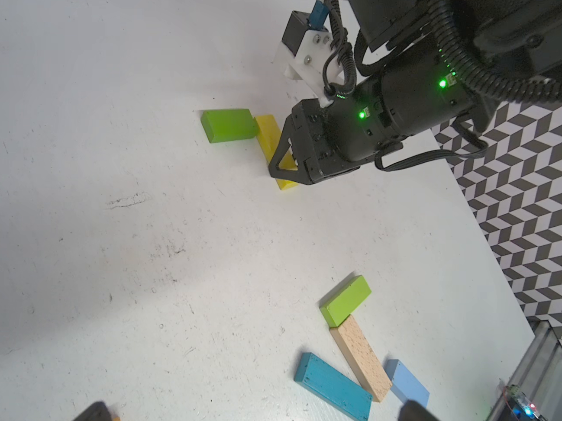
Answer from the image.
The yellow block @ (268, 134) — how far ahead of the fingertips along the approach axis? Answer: 311 mm.
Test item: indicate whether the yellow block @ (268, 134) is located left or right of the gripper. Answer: Right.
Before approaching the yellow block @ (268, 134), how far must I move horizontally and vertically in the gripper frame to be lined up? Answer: Right by 36 mm, up by 38 mm.
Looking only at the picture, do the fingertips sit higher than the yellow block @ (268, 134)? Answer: No.
